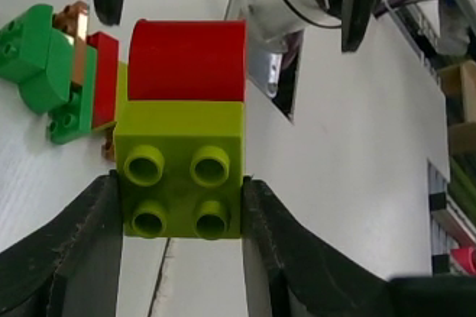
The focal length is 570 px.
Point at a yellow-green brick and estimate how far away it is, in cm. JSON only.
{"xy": [183, 168], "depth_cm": 14.0}
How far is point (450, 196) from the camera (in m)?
1.021
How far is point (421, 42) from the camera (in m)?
1.131
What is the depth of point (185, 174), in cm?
14.1
